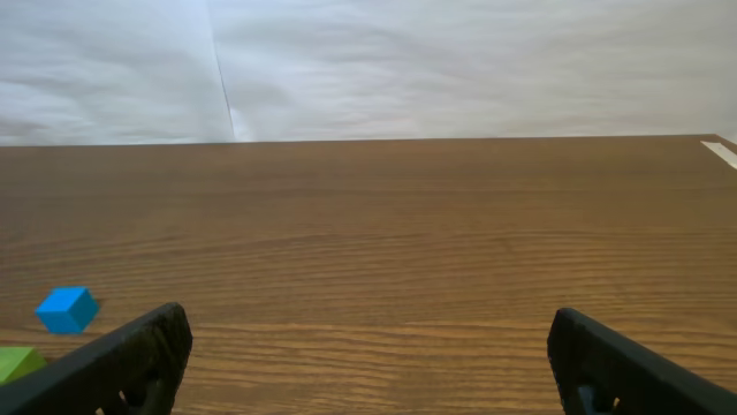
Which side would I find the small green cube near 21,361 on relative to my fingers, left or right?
Left.
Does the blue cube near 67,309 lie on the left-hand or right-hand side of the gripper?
Left.
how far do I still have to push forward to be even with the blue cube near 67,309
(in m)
0.15m.
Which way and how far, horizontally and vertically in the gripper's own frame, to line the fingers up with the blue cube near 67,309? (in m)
0.24m to the left; 0.14m down.
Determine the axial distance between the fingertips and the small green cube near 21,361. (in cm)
10cm.
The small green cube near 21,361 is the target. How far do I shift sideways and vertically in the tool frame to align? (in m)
0.24m to the left; 0.14m down.
